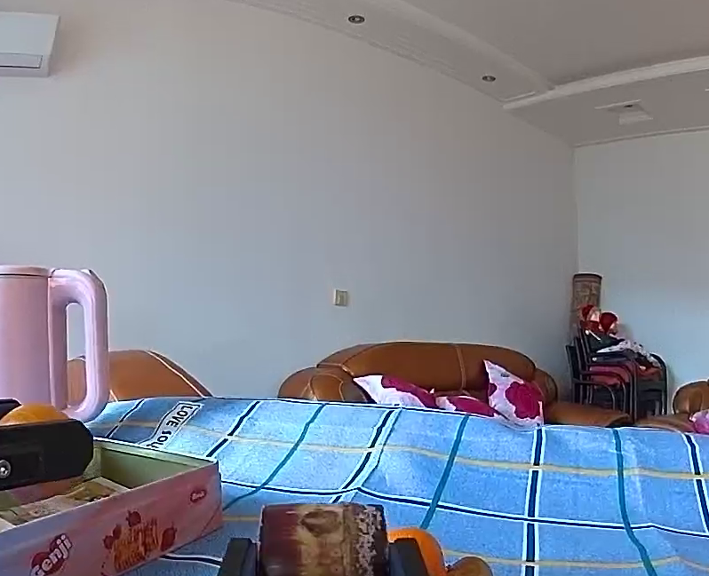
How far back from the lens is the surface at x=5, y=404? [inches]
~6.8 inches
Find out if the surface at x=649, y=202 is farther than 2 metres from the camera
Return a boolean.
true
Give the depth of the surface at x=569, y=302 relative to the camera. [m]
~4.505 metres
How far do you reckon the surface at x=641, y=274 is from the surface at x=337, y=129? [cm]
~275.7 centimetres
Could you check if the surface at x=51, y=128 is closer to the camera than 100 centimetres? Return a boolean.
false
